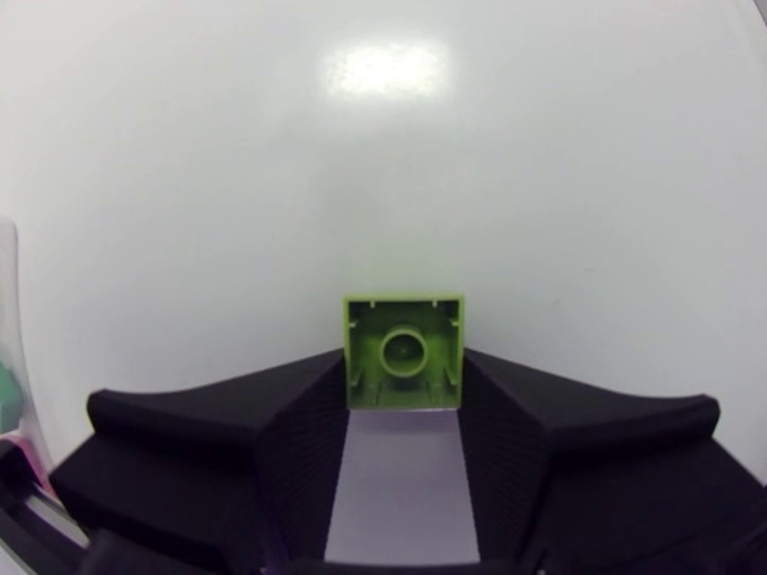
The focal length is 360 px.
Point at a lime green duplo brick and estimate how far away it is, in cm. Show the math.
Pixel: (402, 327)
Opposite edges: (402, 295), (402, 409)
Size in pixels = 409 − 295 = 114 px
True size ≈ 3.2 cm
Distance from the camera = focal length × true size / size in pixels = 360 × 3.2 / 114 = 10.1 cm
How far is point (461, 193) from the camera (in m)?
0.12
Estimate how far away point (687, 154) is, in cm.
11.7
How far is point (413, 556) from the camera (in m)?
0.11
